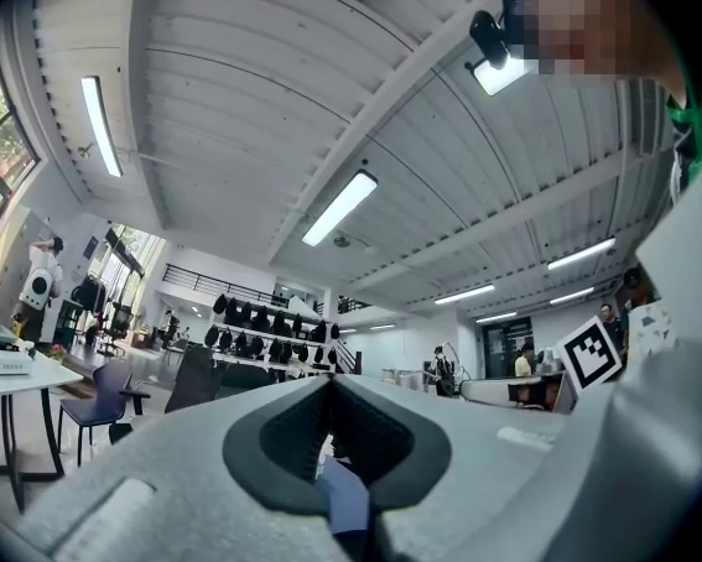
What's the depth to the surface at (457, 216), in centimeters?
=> 220
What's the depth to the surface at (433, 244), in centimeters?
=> 279
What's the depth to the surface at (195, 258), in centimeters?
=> 563
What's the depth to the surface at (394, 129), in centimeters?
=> 134
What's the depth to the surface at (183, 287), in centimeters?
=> 532
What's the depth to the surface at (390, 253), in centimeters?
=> 310
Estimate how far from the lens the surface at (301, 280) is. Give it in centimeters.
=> 370
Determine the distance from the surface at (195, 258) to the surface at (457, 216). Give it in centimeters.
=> 794
